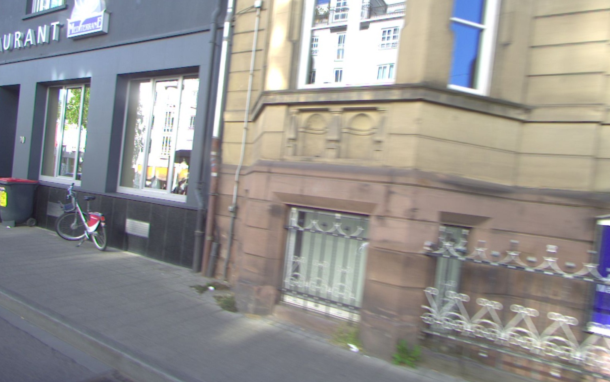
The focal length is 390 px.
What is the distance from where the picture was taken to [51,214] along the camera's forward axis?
9030 millimetres

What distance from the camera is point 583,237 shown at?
3798mm

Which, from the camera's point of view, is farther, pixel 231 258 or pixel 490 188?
pixel 231 258

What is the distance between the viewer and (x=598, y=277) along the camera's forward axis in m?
3.13

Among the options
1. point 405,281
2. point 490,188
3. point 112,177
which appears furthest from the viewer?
point 112,177

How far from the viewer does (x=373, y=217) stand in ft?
13.3

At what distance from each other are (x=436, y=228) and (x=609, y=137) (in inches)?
76.5

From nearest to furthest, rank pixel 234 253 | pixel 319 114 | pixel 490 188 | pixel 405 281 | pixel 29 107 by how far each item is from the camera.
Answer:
pixel 405 281 → pixel 490 188 → pixel 319 114 → pixel 234 253 → pixel 29 107

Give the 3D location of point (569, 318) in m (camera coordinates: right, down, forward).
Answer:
(2.60, 1.21, 3.76)

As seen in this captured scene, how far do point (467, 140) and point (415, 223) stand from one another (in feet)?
3.32

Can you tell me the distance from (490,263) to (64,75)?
31.4 ft

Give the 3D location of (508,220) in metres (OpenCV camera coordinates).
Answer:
(2.12, 0.29, 4.05)

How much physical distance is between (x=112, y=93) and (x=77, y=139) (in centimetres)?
190

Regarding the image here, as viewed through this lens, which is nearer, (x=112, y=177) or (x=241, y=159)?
(x=241, y=159)

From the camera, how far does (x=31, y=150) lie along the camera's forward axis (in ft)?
31.9

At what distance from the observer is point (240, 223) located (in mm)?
5821

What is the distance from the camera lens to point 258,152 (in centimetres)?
525

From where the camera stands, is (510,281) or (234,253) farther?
(234,253)

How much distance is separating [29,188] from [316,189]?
799cm

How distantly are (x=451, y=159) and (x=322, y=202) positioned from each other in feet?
4.63

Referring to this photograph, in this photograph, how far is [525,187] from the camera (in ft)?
13.5

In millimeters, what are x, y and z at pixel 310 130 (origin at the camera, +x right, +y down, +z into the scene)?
(61, -695, 4708)

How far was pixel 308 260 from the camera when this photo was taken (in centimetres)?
549
